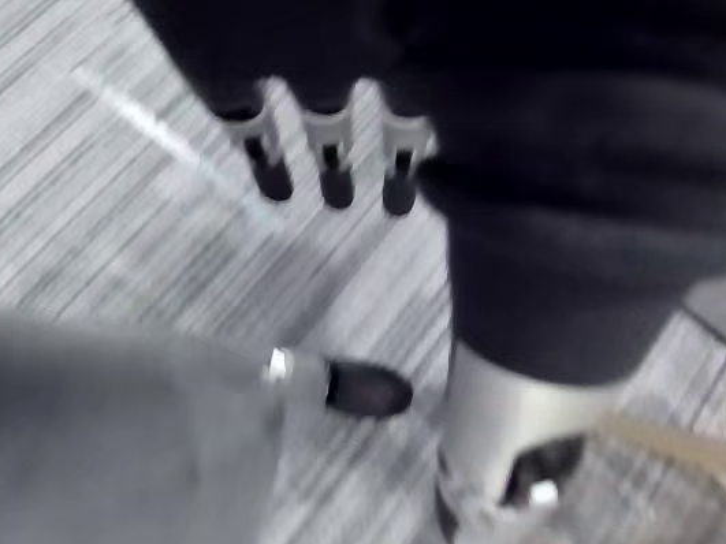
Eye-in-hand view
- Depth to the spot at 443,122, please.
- The camera is 8.4cm from the spot at 443,122.
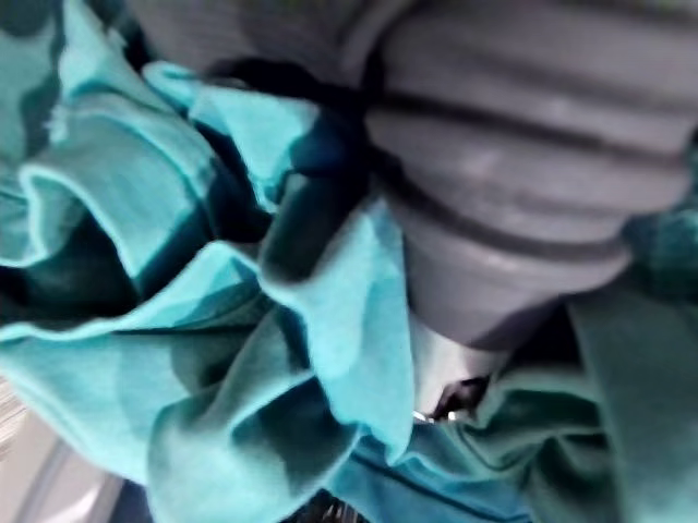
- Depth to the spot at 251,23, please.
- The camera is 6.5cm from the spot at 251,23.
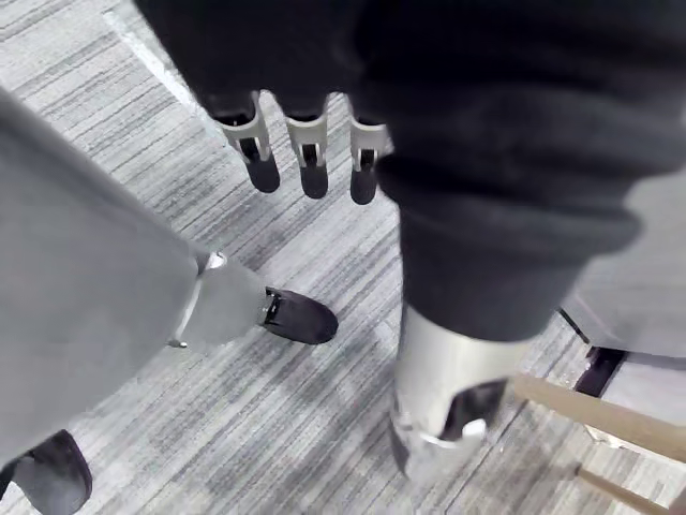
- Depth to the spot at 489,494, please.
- The camera is 53.5cm from the spot at 489,494.
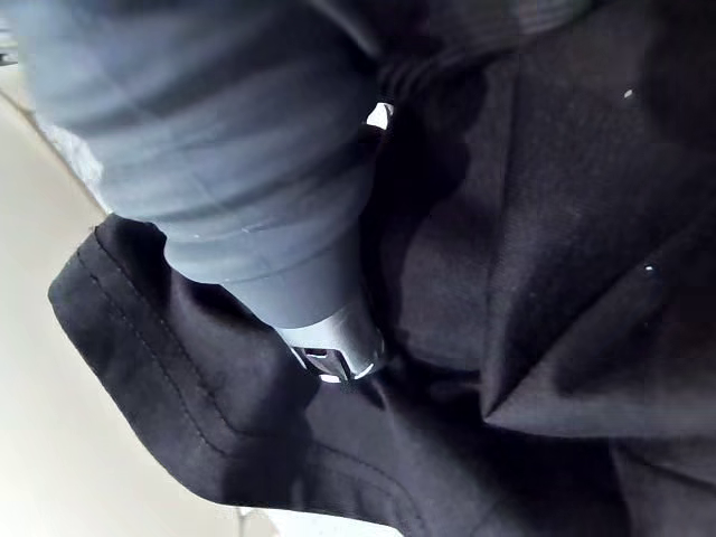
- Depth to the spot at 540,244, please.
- The camera is 6.3cm from the spot at 540,244.
